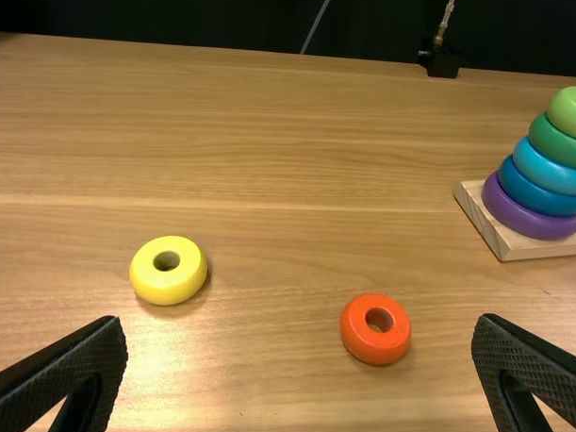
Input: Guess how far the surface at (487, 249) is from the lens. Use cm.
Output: 29.7
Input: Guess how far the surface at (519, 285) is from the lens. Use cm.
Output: 27.3
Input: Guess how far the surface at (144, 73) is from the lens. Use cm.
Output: 47.2
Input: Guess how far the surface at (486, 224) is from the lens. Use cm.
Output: 30.0
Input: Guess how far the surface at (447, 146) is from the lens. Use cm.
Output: 40.9
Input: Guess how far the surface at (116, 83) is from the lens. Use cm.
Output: 44.6
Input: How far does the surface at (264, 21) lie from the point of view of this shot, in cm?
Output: 55.7
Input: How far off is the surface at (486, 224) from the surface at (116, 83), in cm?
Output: 43.4
